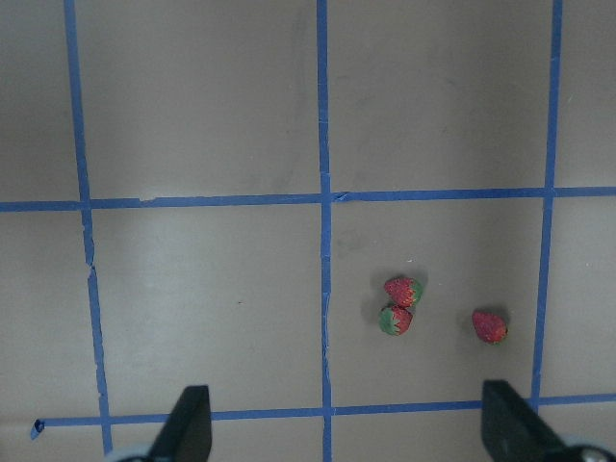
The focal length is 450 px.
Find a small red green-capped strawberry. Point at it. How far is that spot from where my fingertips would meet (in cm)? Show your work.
Where the fingertips would meet: at (343, 393), depth ~ 16.0 cm
Small red green-capped strawberry: at (395, 318), depth ~ 45.6 cm
Ahead = object depth - fingertip depth = 45.6 - 16.0 = 29.6 cm
Right of the fingertips ~ 7.5 cm
Down from the fingertips ~ 3.0 cm
Straight-line distance = sqrt(ahead**2 + right**2 + down**2) = sqrt(29.6**2 + 7.5**2 + 3.0**2) = 30.7 cm
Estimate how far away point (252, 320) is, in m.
0.479
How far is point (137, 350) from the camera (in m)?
0.478
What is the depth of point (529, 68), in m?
0.449
